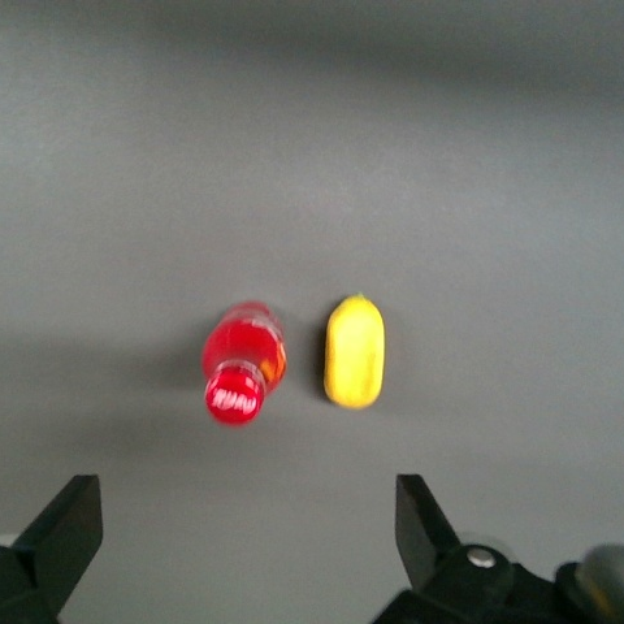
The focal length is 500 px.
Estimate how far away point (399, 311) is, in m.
0.411
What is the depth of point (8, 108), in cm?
38.8
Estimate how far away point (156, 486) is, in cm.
42.9
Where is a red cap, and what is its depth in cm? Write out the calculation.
Location: (234, 395)
Opposite edges: (206, 395), (263, 395)
Size in the image = 263 − 206 = 57 px
True size ≈ 2.7 cm
Distance from the camera = focal length × true size ÷ size in the image = 500 × 2.7 ÷ 57 = 23.7 cm
